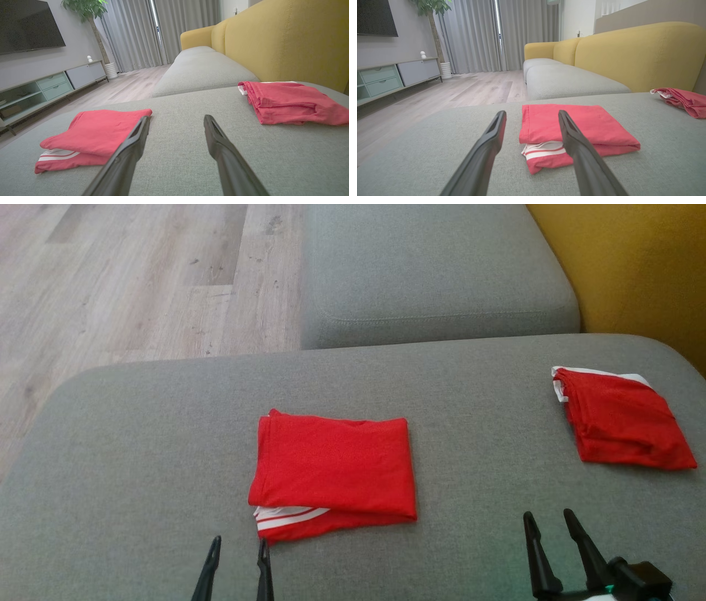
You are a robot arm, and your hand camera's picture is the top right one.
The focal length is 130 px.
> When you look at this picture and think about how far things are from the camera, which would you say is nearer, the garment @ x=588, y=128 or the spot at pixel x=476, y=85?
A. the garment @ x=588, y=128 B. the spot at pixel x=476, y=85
A
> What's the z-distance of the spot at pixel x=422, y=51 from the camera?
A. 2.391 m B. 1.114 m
A
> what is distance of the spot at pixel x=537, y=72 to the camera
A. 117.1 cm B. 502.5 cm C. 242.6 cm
A
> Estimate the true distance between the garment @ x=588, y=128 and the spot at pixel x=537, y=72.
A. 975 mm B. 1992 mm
A
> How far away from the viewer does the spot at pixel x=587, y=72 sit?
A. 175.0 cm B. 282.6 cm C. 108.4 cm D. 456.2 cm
C
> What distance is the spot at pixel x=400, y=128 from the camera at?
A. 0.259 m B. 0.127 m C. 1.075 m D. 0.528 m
C
